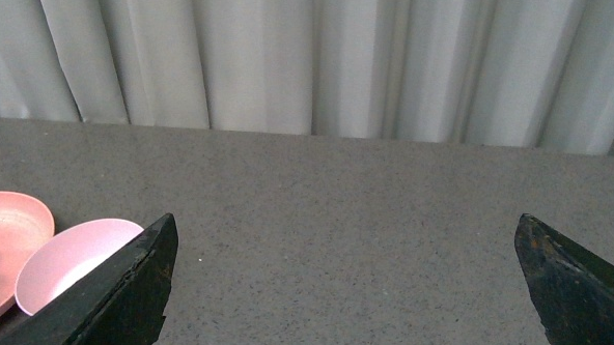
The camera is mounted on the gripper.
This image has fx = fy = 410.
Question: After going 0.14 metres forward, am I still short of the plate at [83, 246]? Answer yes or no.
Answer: yes

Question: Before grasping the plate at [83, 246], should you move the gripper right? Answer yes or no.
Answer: no

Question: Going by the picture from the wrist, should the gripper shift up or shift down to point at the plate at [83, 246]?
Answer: down

